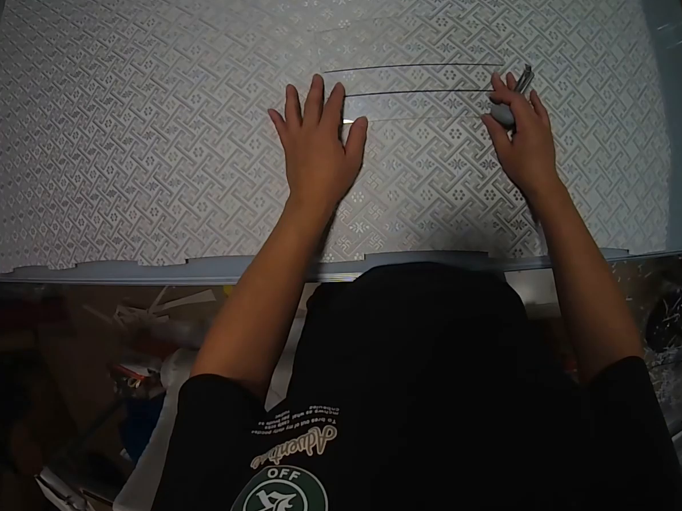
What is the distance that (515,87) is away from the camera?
40.3cm

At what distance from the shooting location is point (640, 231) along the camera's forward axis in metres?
0.442

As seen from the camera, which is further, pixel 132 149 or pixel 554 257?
pixel 132 149

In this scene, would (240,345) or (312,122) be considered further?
(312,122)

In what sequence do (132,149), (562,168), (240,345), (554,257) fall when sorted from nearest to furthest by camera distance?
(240,345) < (554,257) < (562,168) < (132,149)

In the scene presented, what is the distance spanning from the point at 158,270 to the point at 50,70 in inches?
20.53

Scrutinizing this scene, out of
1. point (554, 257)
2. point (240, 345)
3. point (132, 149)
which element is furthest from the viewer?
point (132, 149)

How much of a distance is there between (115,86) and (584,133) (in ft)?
2.573

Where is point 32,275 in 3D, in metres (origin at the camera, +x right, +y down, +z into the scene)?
(-0.740, 0.055, 0.603)

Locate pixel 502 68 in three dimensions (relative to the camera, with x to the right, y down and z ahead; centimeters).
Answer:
(24.0, -26.8, 42.0)

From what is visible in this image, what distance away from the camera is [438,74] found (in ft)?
1.413

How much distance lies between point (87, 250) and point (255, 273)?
42.3cm

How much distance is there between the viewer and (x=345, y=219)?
49.0 cm

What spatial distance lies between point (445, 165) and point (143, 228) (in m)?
0.485

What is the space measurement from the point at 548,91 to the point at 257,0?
1.518 feet

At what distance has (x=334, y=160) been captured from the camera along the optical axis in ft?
1.390

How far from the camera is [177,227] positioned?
1.690ft

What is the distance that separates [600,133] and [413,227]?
355 mm

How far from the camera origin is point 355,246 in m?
0.498

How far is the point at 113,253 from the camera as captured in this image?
542 mm

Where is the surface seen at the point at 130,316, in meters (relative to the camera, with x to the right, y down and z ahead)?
(-1.137, 0.340, 1.645)

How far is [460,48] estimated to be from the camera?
0.421m
